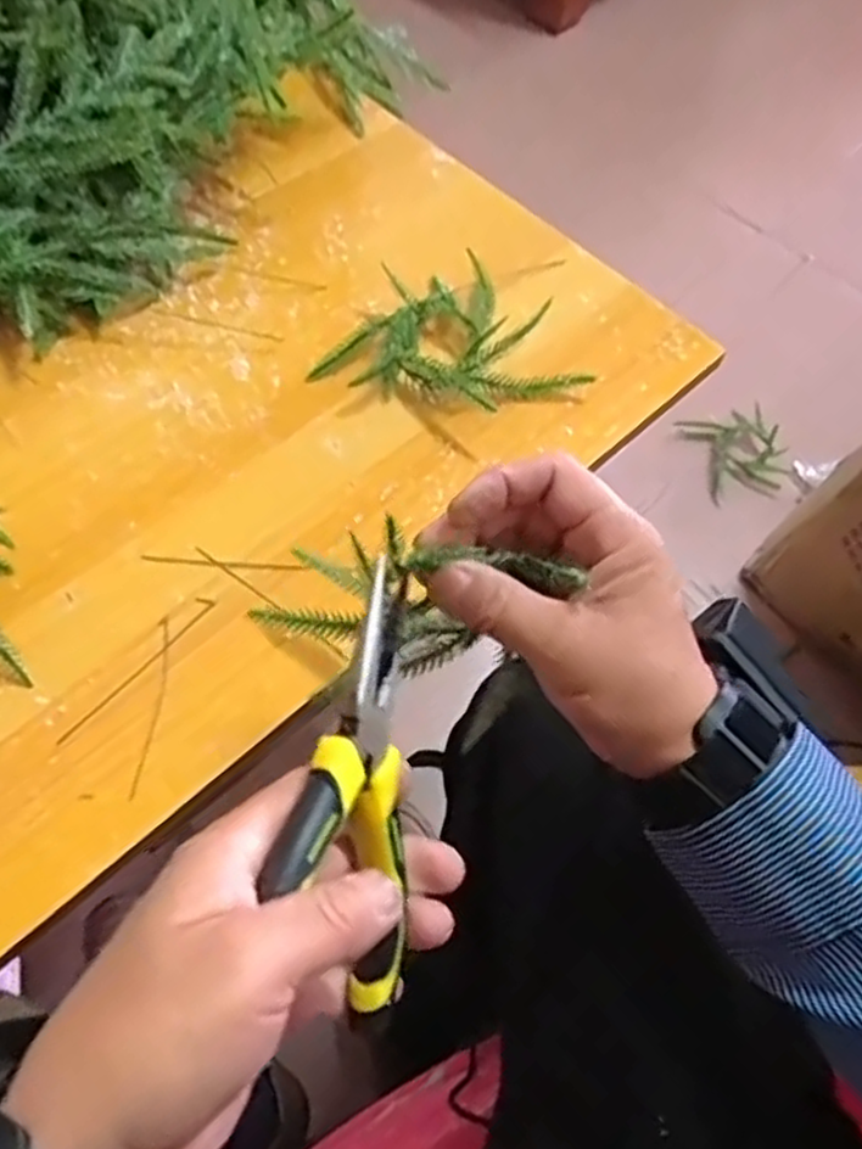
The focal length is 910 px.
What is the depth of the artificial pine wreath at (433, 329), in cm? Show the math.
Edges: (352, 332), (595, 380)
Physical span ~ 14.5 cm
Span in pixels = sqrt((595 - 352)**2 + (380 - 332)**2) = 248 px
Distance = focal length * physical span / span in pixels = 910 * 14.5 / 248 = 53.2 cm
